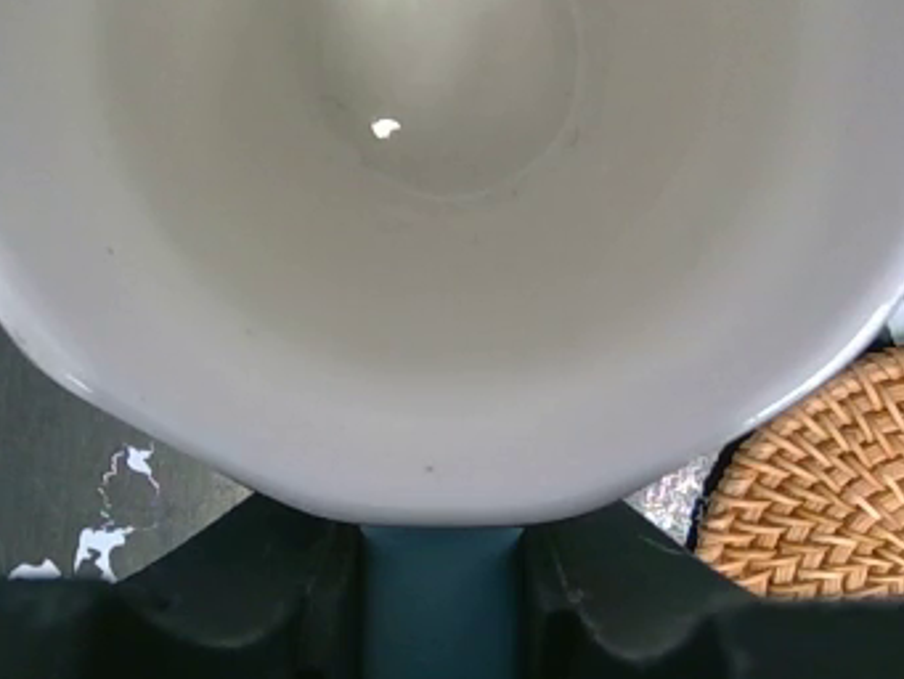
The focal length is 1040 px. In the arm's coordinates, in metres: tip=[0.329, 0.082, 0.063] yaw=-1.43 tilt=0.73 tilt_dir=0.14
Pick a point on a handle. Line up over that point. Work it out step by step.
Handle: pixel (438, 656)
Spot straight below the gripper: (443, 417)
Gap right in the picture ≈ 0.000 m
Gap up in the picture ≈ -0.008 m
Picture right, in the arm's axes = (cos(yaw), sin(yaw)) = (cos(-1.43), sin(-1.43)) = (0.140, -0.990)
Picture up, in the arm's axes = (-sin(yaw), cos(yaw)) = (0.990, 0.140)
Move = gap right × picture right + gap up × picture up = 0.000 × (0.140, -0.990) + (-0.008) × (0.990, 0.140) = (-0.008, -0.001) m
Target = tip + move = (0.329, 0.082) + (-0.008, -0.001) = (0.321, 0.081) m
Length of the move = √((-0.008)² + (-0.001)²) = 0.008 m
Lined up to begin with (within 0.02 m)? 0.008 < 0.02, so yes
